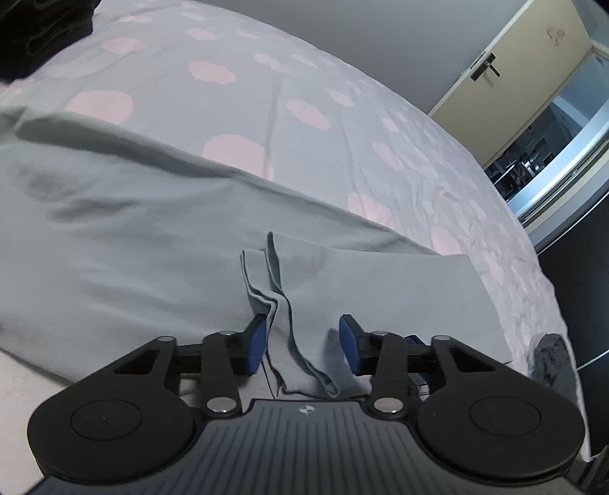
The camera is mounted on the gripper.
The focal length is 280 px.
Prompt: Which is closest to the camera between the light grey-blue knitted garment at pixel x=126, y=244 and point x=315, y=56?
Response: The light grey-blue knitted garment at pixel x=126, y=244.

Prompt: I'd like to know which is nearer the camera: point x=212, y=256 or point x=379, y=187.
Response: Point x=212, y=256.

Prompt: How far apart, point to point, are the light grey-blue knitted garment at pixel x=126, y=244 and point x=137, y=368?
Response: Around 93 mm.

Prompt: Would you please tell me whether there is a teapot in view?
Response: No, there isn't.

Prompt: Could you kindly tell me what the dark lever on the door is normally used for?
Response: Opening and closing the door.

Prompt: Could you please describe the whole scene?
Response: A light grey piece of fabric, partly folded over, lies on a surface covered with a pale polka-dot sheet, with the gripper's two blue-tipped fingers close to it. Some black fabric is at the upper left. In the background there is a plain wall and a cream-coloured door.

Prompt: Checking: how far is point x=391, y=343 from my camera right now?
Response: Around 94 mm.

